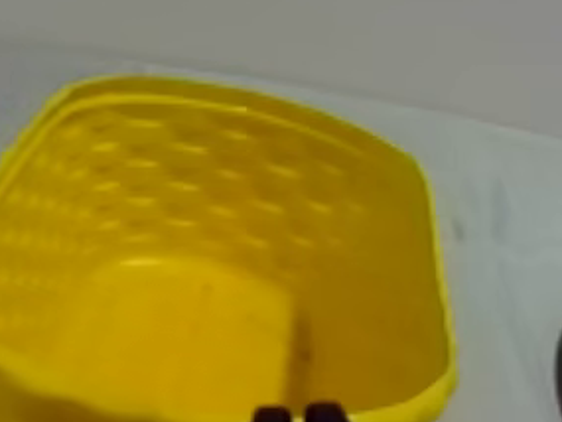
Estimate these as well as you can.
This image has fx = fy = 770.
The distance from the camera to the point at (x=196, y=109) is 41.2 cm.
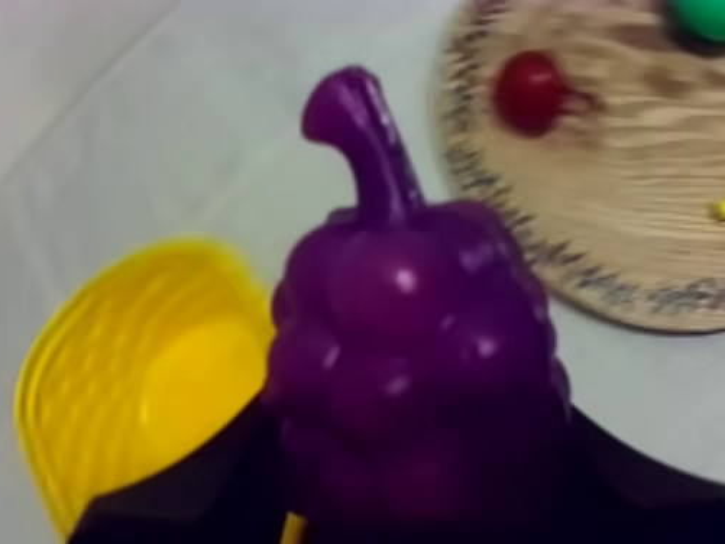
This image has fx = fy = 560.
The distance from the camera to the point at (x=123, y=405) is 38.5 cm.
